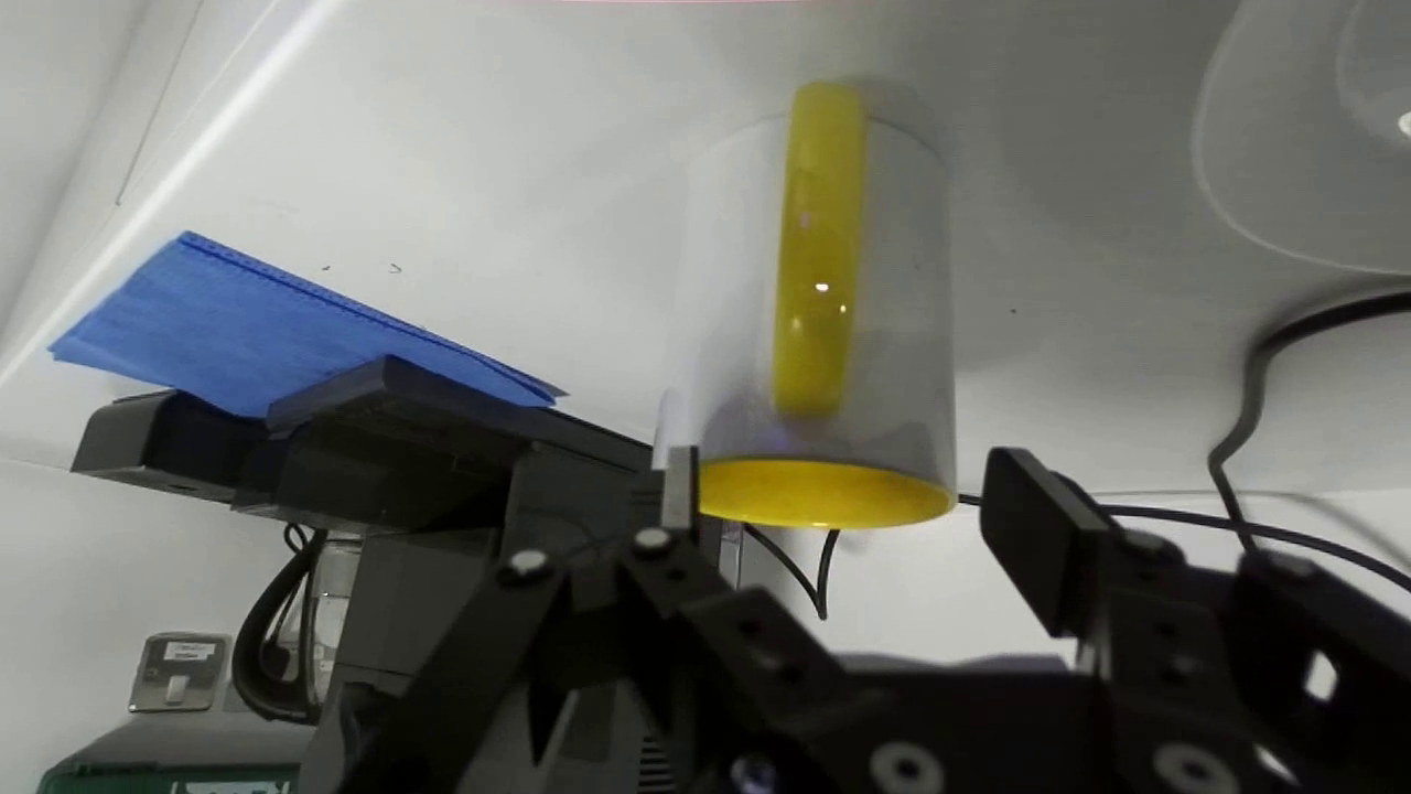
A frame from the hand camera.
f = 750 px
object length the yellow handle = 7 cm
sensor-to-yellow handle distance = 16 cm
